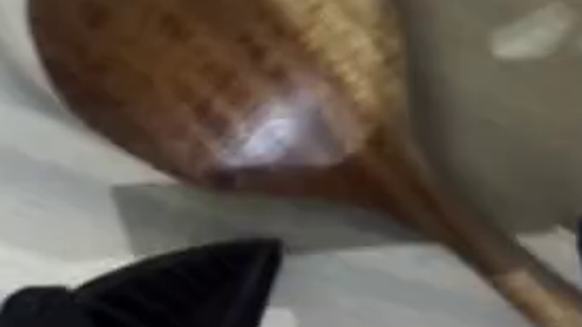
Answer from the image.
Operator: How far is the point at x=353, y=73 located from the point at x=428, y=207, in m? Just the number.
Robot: 0.042
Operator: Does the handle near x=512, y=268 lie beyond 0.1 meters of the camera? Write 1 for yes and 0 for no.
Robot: 1
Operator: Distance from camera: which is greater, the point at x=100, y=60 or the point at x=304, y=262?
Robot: point at x=304, y=262
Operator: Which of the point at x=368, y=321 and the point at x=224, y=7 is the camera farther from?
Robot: point at x=368, y=321
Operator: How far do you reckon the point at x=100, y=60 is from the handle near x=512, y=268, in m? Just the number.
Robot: 0.113
